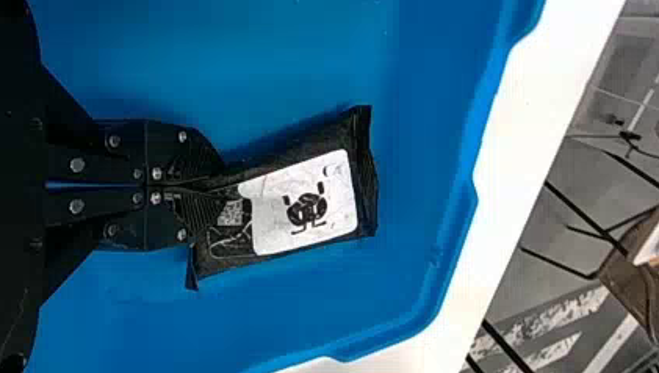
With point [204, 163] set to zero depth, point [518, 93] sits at 112 mm.
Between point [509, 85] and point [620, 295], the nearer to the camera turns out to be point [509, 85].
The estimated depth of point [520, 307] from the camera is 2500 mm.
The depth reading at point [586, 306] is 3086 mm.
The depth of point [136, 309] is 217 mm.
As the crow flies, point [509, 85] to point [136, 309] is 313 mm.
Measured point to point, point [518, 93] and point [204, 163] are 250 mm apart.
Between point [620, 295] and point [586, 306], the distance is 1915 mm.
